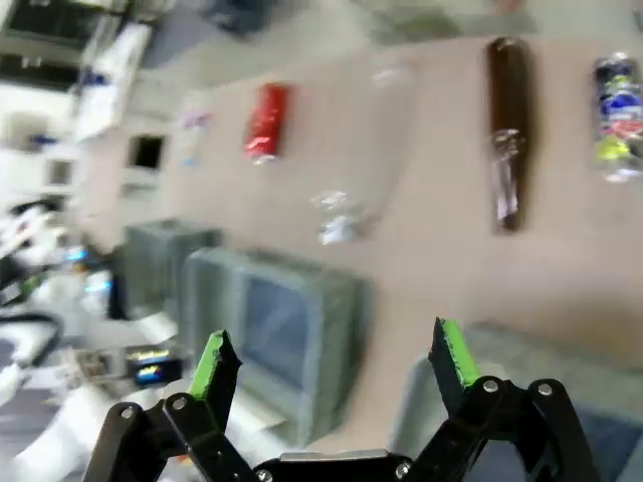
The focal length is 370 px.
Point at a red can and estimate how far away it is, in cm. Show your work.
Location: (266, 121)
Endpoints: (249, 119), (285, 127)
Span in the image = √((285 − 249)² + (127 − 119)²) = 37 px
True span ≈ 6.0 cm
Distance = focal length × true span ÷ span in the image = 370 × 6.0 ÷ 37 = 60.0 cm
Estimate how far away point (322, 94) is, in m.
0.527
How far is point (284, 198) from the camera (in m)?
0.571
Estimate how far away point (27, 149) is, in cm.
404.8
